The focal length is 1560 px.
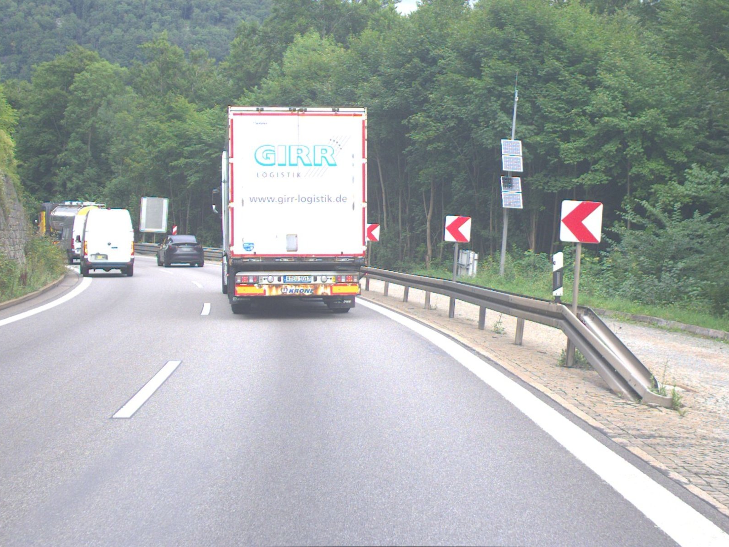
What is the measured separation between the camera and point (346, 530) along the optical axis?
8324 millimetres

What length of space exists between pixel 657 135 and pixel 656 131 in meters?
0.26

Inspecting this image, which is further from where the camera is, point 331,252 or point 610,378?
point 331,252

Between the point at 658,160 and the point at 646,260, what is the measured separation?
7773 millimetres

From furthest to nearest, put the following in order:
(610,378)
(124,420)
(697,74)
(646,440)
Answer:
(697,74)
(610,378)
(124,420)
(646,440)

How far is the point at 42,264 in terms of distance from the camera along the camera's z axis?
47879mm

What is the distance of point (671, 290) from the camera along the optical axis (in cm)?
4669

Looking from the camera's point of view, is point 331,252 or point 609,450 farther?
point 331,252

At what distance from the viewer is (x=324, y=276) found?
2848cm

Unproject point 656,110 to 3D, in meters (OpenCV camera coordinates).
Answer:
(12.36, -6.84, 65.91)

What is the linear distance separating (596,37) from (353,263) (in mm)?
41971

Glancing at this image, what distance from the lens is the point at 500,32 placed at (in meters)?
69.9

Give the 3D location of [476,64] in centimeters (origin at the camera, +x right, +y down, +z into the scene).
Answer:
(507, -942, 7058)

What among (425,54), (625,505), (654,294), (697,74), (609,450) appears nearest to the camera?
(625,505)

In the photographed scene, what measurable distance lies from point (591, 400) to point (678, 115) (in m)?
52.4

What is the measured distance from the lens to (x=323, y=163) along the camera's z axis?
1106 inches

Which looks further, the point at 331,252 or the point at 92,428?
the point at 331,252

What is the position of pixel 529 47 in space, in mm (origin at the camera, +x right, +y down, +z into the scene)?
(7324, -9961, 69087)

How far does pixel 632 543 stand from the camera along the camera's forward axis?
7.96 metres

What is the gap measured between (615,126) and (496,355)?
4710 cm

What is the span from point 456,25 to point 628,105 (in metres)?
16.6

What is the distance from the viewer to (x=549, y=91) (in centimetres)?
6812

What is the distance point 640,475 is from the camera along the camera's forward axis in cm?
1023
